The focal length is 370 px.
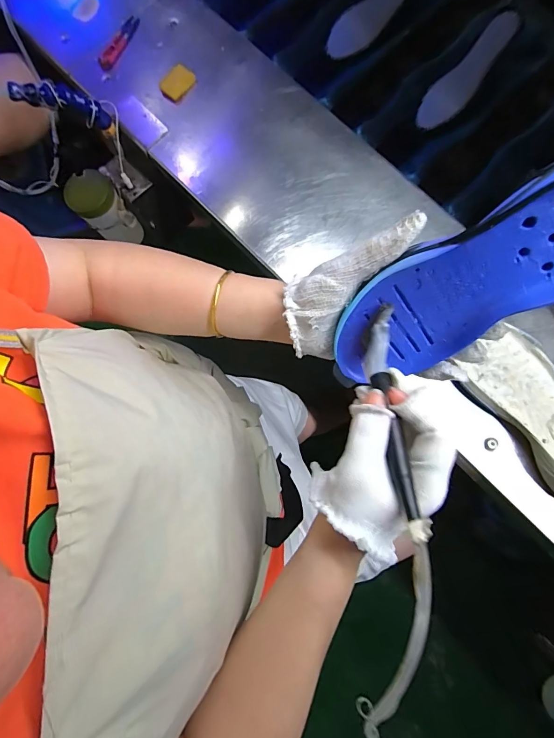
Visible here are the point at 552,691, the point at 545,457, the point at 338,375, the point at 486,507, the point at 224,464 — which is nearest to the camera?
the point at 224,464

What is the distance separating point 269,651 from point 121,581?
0.132 metres

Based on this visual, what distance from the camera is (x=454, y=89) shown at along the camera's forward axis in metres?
0.581

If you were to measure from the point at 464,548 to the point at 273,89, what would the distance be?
4.298ft

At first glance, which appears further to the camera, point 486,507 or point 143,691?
point 486,507

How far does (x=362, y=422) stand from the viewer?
0.249m

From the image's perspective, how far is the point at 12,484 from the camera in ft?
0.570

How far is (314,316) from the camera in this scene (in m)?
0.296

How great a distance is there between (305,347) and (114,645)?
0.230 metres

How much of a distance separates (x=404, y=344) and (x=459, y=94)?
0.524 meters

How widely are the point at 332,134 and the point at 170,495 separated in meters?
0.562

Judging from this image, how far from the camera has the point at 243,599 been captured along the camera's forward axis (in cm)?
29.9

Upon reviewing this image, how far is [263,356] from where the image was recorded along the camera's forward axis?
2.181ft

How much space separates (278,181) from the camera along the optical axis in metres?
0.550

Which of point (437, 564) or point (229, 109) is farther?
point (437, 564)

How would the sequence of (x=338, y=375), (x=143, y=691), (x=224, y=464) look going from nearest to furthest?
1. (x=143, y=691)
2. (x=224, y=464)
3. (x=338, y=375)

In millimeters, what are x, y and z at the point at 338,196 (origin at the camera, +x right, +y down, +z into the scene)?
(89, -249, 535)

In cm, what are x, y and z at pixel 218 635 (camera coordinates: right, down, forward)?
(-3.7, 16.8, 23.7)

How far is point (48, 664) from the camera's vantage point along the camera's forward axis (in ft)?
0.492

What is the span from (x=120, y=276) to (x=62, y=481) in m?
0.198

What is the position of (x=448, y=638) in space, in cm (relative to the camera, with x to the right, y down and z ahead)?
(52.3, 81.8, 113.9)

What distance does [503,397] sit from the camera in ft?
1.530

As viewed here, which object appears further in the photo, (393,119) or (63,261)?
(393,119)
